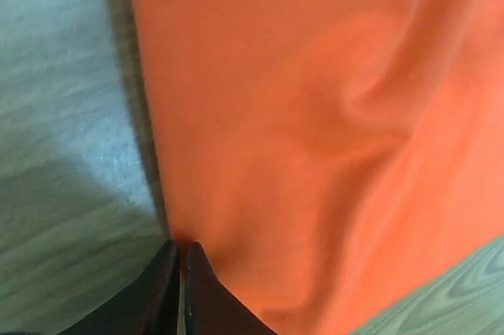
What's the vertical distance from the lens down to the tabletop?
It's 0.127 m up.
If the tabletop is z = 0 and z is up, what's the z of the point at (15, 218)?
It's 0.000 m up.
